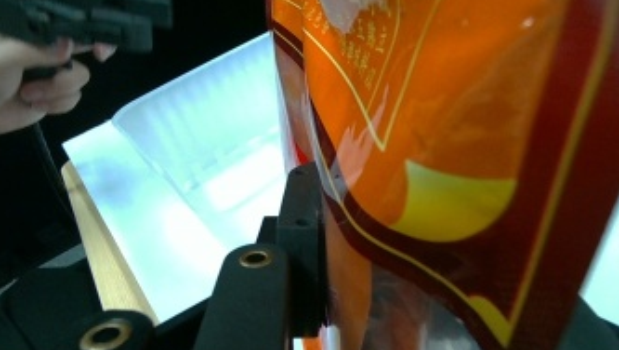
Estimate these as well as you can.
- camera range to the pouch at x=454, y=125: 0.048m
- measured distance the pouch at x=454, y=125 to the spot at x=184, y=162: 0.354m
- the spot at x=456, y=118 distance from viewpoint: 0.047m
